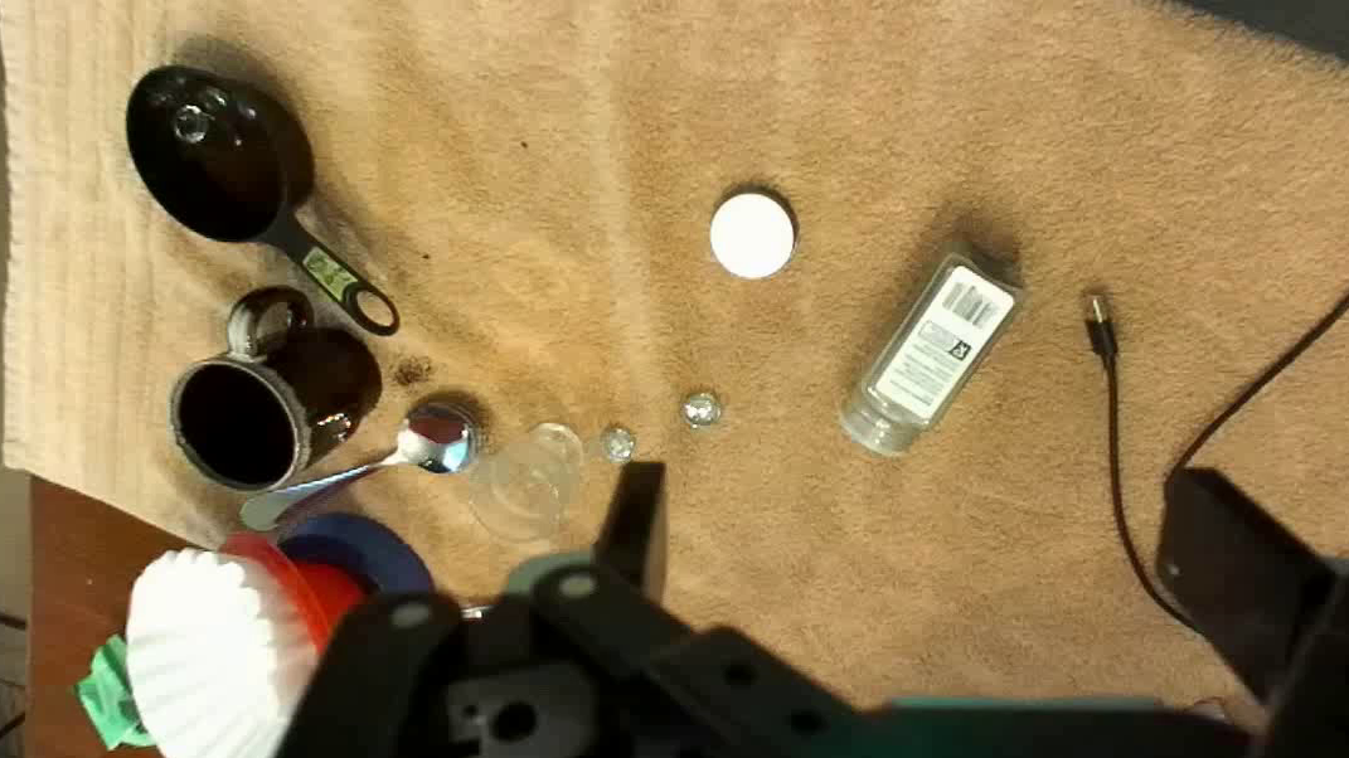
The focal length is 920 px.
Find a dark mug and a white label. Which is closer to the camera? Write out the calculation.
Dark mug: at (273, 401), depth ~ 50.5 cm
White label: at (967, 309), depth ~ 41.6 cm
Compare the depths: 41.6 < 50.5
Closer: white label
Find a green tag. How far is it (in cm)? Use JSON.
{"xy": [335, 277], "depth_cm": 48.7}
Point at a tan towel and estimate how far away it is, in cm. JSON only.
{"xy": [543, 88], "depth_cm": 46.3}
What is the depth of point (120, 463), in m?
0.608
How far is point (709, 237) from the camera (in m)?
0.469
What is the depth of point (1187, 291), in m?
0.433
